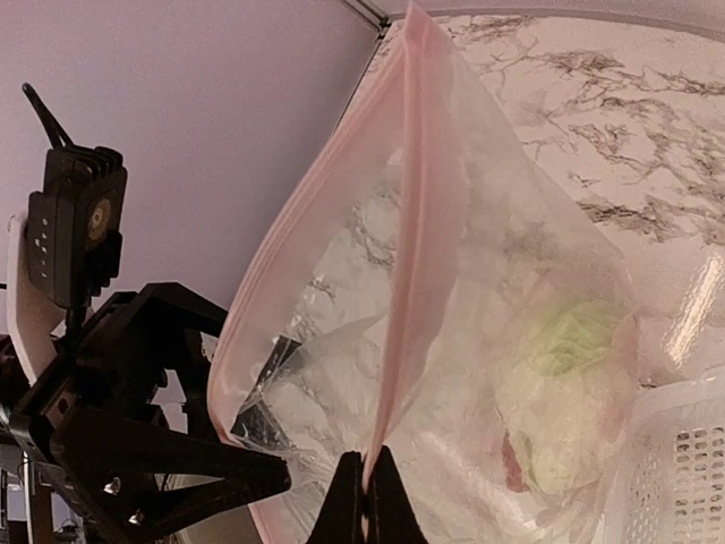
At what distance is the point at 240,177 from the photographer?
65.1 cm

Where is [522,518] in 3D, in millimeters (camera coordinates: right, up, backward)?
(148, -218, -271)

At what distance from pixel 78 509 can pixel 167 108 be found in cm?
58.7

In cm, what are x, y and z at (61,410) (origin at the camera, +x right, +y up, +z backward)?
(-11.1, -5.4, -11.3)

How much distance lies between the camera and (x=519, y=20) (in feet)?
1.380

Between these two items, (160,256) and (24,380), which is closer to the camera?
(24,380)

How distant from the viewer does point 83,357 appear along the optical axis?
0.128 m

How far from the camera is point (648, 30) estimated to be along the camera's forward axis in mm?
290

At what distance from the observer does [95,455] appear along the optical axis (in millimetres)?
97

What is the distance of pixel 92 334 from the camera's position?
14.1cm

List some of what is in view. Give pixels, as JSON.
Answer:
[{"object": "zipper", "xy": [408, 227]}]

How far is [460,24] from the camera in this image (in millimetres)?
498

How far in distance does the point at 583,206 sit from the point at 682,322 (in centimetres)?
14.5

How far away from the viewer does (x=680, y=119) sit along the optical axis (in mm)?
265

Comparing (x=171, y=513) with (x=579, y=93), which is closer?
(x=171, y=513)

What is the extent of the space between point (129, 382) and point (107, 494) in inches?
2.13

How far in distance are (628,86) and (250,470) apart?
0.455m

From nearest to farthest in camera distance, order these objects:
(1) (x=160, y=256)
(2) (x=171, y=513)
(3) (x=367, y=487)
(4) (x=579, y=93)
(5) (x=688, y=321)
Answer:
(3) (x=367, y=487) → (2) (x=171, y=513) → (5) (x=688, y=321) → (4) (x=579, y=93) → (1) (x=160, y=256)
